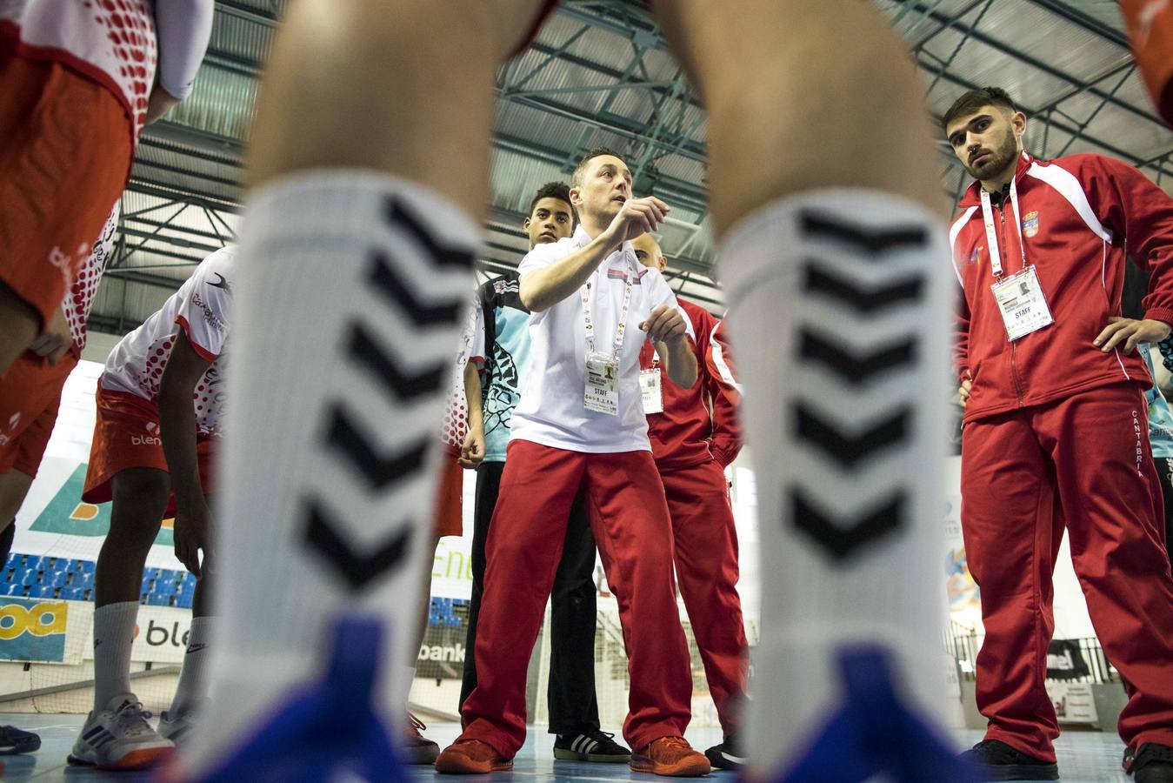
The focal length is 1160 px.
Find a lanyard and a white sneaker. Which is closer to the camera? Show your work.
Lanyard: pixel (622, 316), depth ≈ 317.1 cm
White sneaker: pixel (120, 738), depth ≈ 240.1 cm
Compare the depths: 240.1 < 317.1
Closer: white sneaker
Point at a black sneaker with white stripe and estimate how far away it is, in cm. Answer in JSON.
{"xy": [590, 748], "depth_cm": 326.8}
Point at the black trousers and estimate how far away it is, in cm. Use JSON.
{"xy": [563, 611], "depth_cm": 356.4}
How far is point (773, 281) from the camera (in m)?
1.130
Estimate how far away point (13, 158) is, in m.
1.569
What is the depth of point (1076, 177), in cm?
295.0
